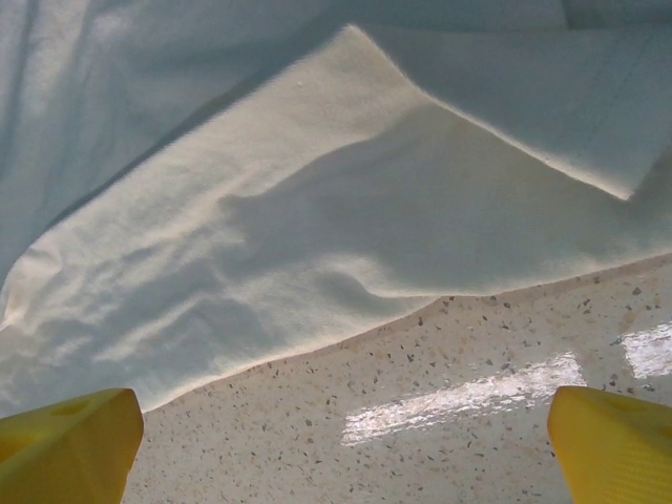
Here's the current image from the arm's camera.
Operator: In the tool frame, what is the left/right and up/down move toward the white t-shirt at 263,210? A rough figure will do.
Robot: Needs 3 cm left and 1 cm up to point at the white t-shirt at 263,210.
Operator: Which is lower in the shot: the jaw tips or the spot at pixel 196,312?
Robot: In the shot, the jaw tips appear lower than the spot at pixel 196,312.
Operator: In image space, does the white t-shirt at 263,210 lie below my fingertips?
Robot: No.
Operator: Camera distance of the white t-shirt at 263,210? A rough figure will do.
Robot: Close to 18 cm.
